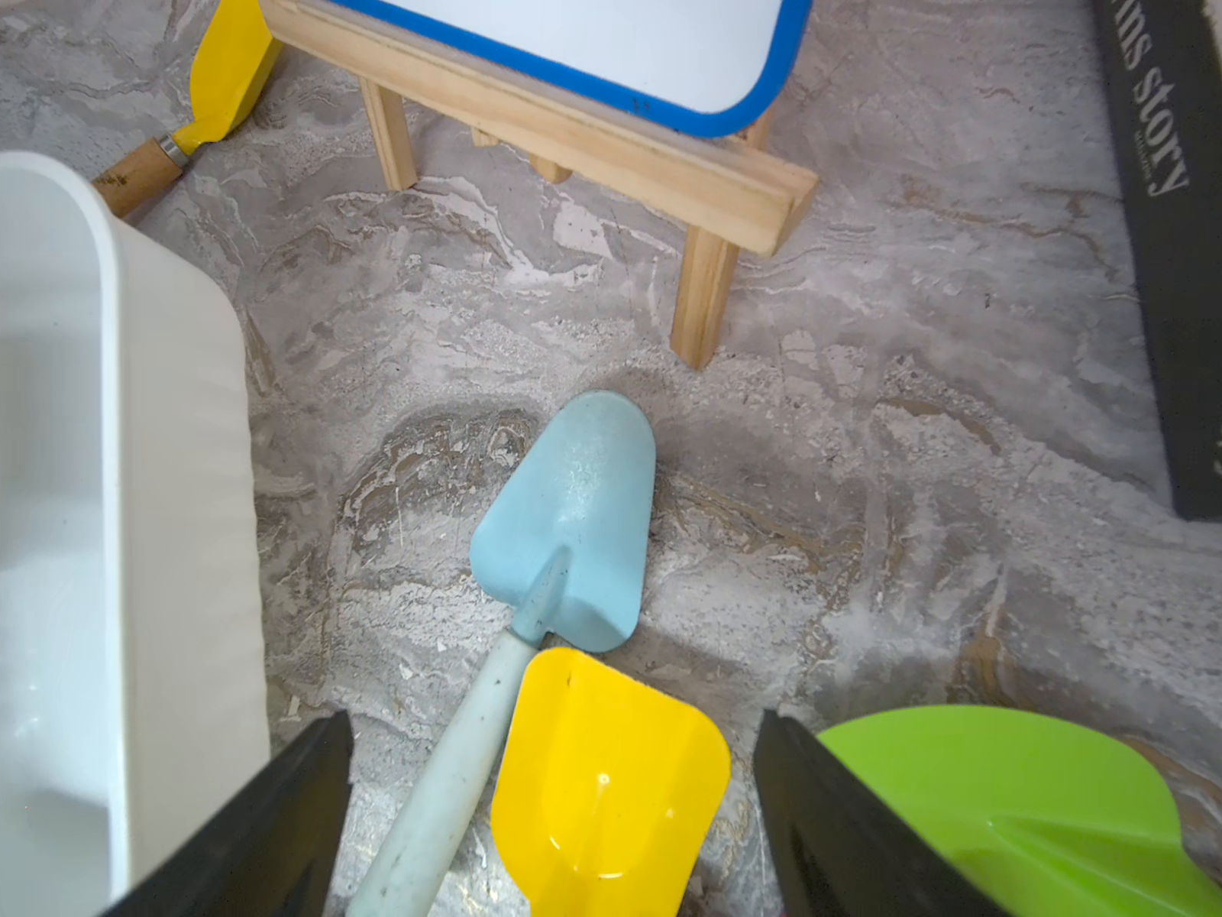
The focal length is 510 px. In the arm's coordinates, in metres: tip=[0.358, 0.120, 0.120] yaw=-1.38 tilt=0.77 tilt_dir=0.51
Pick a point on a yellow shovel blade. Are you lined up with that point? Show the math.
Yellow shovel blade: at (615, 766)
Where the gripper would land if lowered straight down: (634, 677)
Error right in the picture ≈ -0.009 m
Error up in the picture ≈ -0.029 m
Picture right, in the arm's axes = (cos(yaw), sin(yaw)) = (cos(-1.38), sin(-1.38)) = (0.190, -0.982)
Picture up, in the arm's axes = (-sin(yaw), cos(yaw)) = (0.982, 0.190)
Move = error right * picture right + error up * picture up = -0.009 * (0.190, -0.982) + (-0.029) * (0.982, 0.190) = (-0.030, 0.003) m
New position = tip + move = (0.358, 0.120) + (-0.030, 0.003) = (0.328, 0.123) m
Length of the move = sqrt((-0.030)^2 + 0.003^2) = 0.030 m
Lined up (within 0.02 m)? 0.030 >= 0.02, so no
